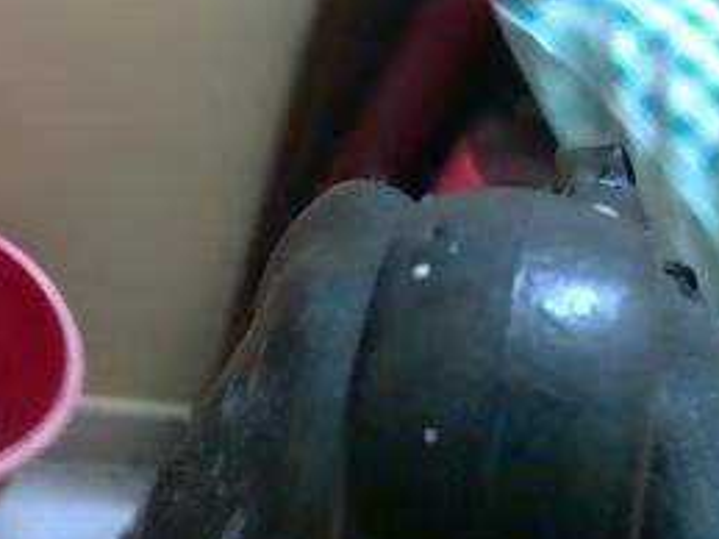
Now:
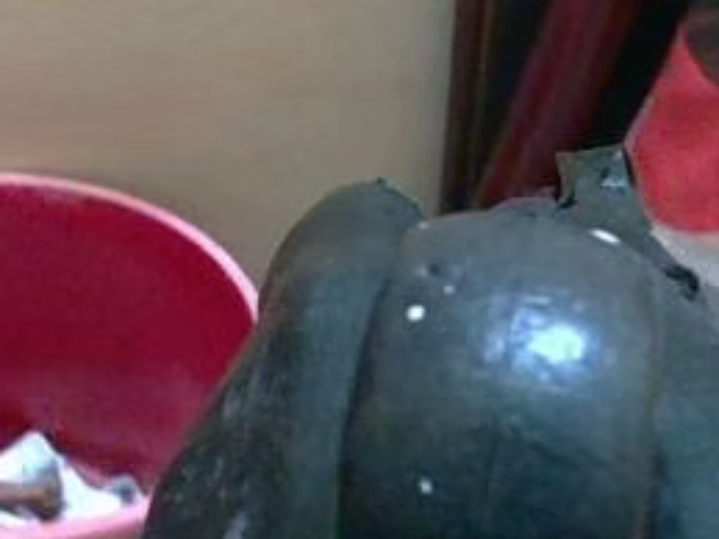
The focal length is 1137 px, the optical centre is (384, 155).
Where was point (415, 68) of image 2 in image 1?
[241, 144]
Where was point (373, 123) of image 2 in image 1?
[196, 187]
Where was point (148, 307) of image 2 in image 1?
out of view
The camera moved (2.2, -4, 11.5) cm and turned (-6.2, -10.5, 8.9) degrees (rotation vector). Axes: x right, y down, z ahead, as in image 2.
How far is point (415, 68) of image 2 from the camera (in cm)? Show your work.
Match in image 1: (241, 144)
Lens distortion: small
Corrected for the turn = (241, 144) rotated by (6.2, 10.5, -8.9) degrees = (440, 27)
Disparity in y = 27 - 68 = -41 px
Pixels from centre = 27 - 155 = -128 px
Depth = (focal length · move down - pixels from centre · move ahead) / disparity = (1137 · (-4) - (-128) · 11.5) / (-41) = (-4548 - (-1472)) / (-41) = -3076 / (-41) = 75.0 cm
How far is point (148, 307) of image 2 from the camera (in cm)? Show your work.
Match in image 1: out of view, so can't triangulate
Estimated depth ≈ 75.0 cm
